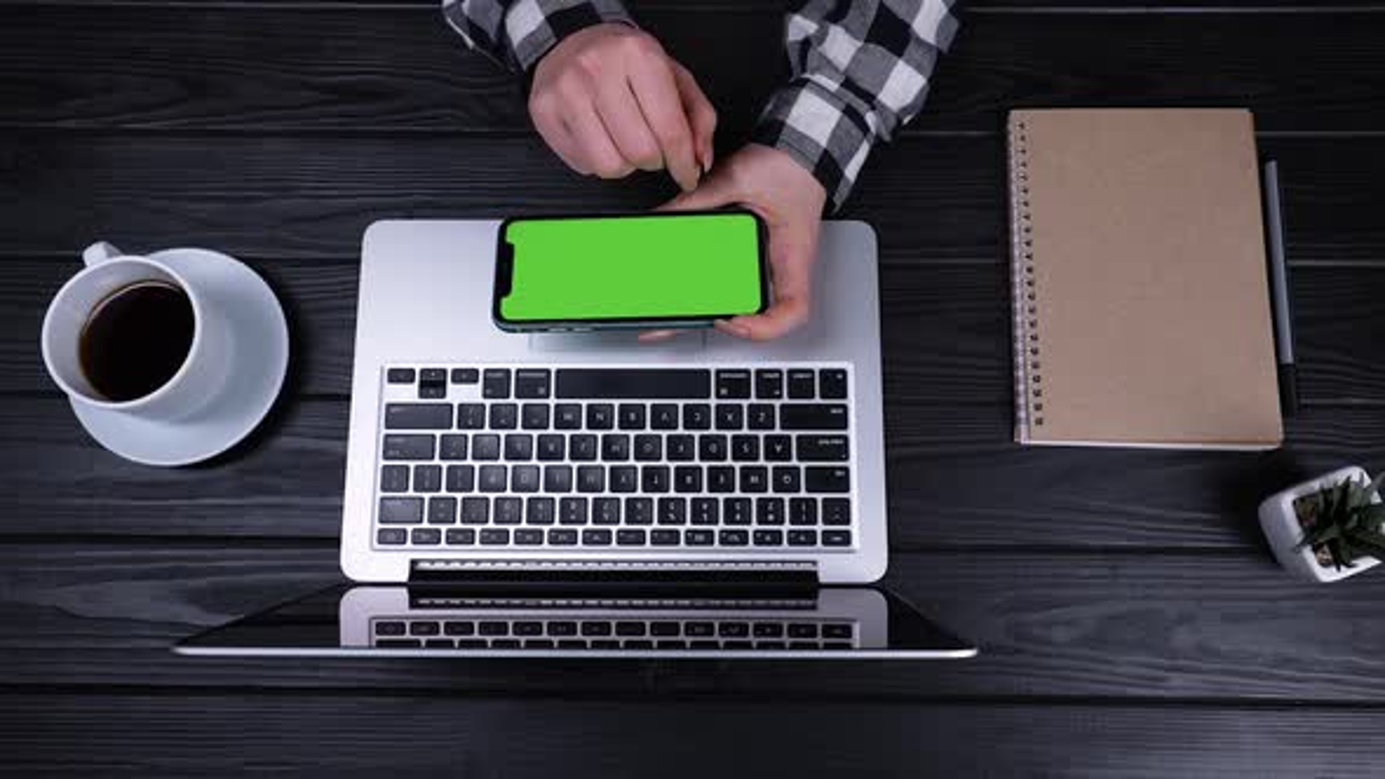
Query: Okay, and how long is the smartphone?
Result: Somewhere around 14.7 centimeters.
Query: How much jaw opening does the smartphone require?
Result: My estimate is 6.1 centimeters.
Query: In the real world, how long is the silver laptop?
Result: close to 31.0 centimeters
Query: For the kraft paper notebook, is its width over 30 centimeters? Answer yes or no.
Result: No.
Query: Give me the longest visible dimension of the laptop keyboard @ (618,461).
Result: I make the laptop keyboard @ (618,461) about 26.9 centimeters.
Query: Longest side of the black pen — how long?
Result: Probably 15.4 centimeters.
